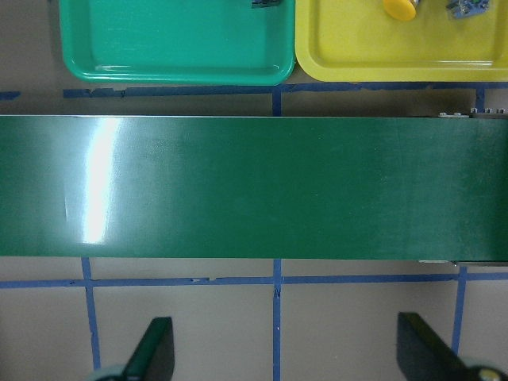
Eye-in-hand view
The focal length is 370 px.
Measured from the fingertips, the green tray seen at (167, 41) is 360 mm away.
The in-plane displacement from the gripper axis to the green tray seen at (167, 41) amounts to 113 mm to the left and 202 mm up.
